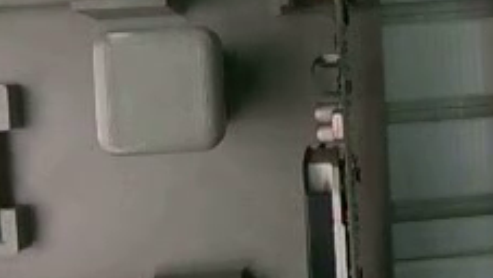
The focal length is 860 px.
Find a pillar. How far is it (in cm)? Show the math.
Pixel: (161, 92)
Edge pixels: (93, 93), (221, 85)
Apparent size = sqrt((221 - 93)^2 + (93 - 85)^2) = 128 px
Real size ≈ 3.0 cm
Depth = focal length * real size / apparent size = 860 * 3.0 / 128 = 20.2 cm
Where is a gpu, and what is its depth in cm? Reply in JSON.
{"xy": [333, 259], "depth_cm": 26.3}
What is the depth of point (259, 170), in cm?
33.9
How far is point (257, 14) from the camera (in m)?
0.34
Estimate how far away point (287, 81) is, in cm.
33.8
